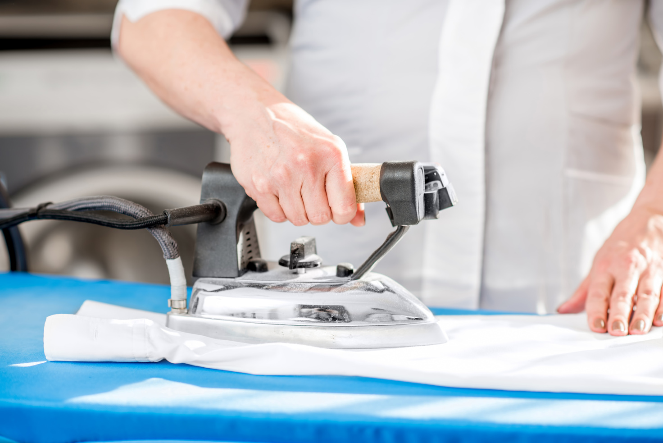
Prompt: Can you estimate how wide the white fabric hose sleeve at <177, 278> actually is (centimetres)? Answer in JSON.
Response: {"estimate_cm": 1.3}

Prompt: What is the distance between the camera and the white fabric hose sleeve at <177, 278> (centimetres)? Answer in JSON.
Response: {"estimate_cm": 57.2}

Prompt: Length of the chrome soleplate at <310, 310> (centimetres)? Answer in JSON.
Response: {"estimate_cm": 21.2}

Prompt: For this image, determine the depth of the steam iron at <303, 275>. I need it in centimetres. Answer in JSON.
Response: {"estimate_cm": 58.1}

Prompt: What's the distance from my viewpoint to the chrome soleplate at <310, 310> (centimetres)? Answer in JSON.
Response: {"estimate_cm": 54.7}

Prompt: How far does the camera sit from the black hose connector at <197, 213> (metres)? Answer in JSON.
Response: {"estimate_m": 0.566}

